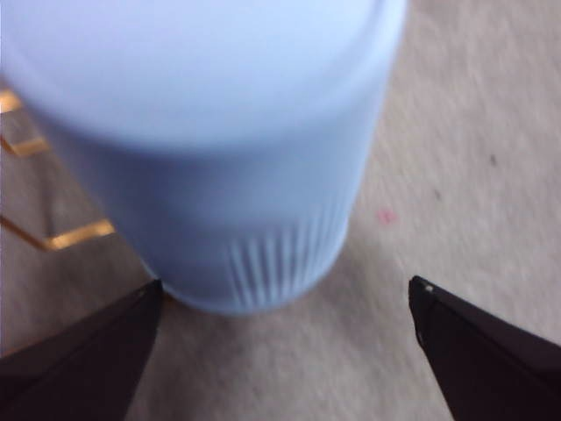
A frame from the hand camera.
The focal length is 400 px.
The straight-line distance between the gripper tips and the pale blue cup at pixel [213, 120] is 3.1 in.
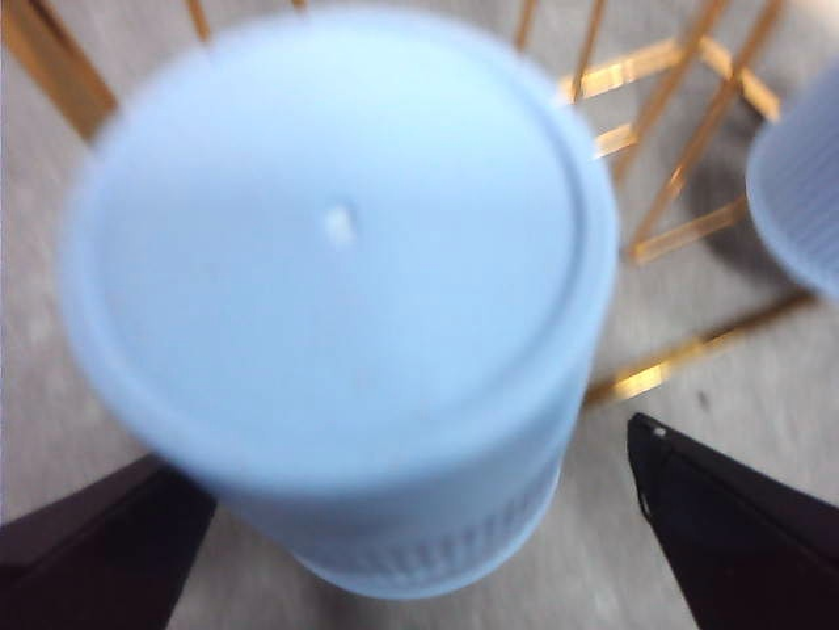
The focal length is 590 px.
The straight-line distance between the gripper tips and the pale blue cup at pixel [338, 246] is 2.9 in.
